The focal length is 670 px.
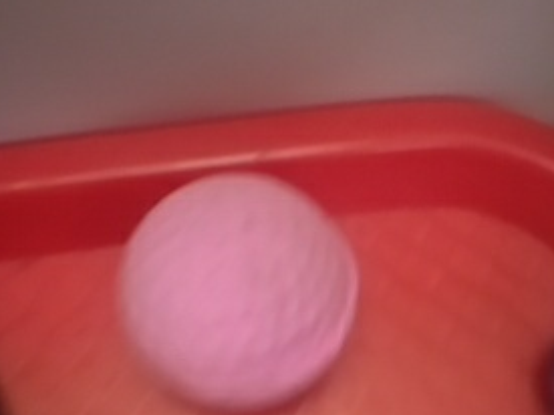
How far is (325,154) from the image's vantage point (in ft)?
0.446

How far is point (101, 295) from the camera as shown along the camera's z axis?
14.3 centimetres

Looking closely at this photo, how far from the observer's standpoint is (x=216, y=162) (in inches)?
5.29

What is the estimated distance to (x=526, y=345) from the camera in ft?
0.462

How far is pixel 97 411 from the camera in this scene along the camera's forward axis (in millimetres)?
133

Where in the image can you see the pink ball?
(238, 291)

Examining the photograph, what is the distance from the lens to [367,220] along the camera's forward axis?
0.152 m

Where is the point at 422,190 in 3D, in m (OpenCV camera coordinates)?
(0.032, -0.004, 0.148)

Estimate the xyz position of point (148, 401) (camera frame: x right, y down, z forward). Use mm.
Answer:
(-27, 39, 134)

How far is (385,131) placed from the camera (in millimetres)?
138

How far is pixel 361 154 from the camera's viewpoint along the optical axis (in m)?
0.137
